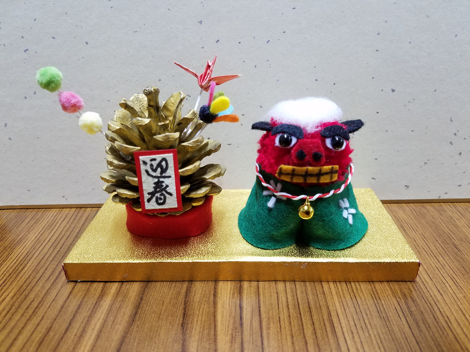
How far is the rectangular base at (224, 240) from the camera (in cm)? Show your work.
Endpoints: (62, 262), (419, 260)
Real size ≈ 19.2 cm
Apparent size = √((419 - 62)² + (262 - 260)²) = 357 px
Focal length ≈ 350 px
Depth = focal length · real size / apparent size = 350 · 19.2 / 357 = 18.8 cm
